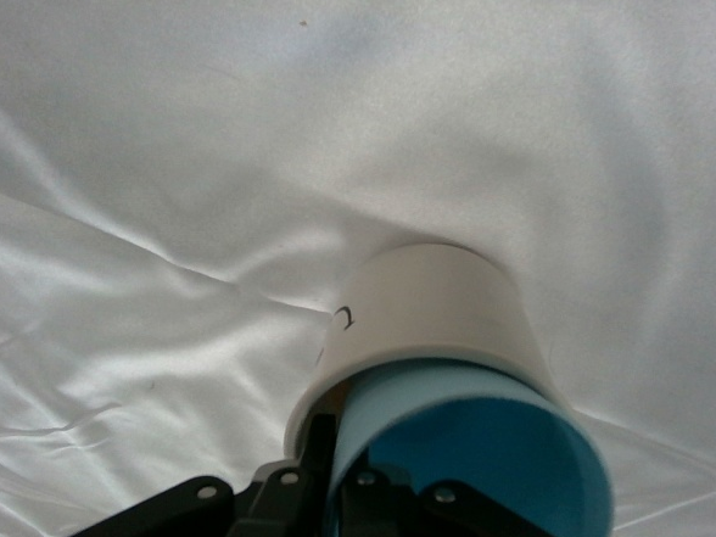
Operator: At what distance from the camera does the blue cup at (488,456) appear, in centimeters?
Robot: Roughly 17.4 centimeters.
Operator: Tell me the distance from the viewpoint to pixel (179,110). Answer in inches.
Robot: Roughly 7.6 inches.
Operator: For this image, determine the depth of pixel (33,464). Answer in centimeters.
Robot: 33.1 centimeters, roughly.
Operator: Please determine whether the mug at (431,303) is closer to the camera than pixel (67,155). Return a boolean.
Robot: True
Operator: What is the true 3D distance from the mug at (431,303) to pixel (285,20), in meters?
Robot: Looks like 0.115 meters.
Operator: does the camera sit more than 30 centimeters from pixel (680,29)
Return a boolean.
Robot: False
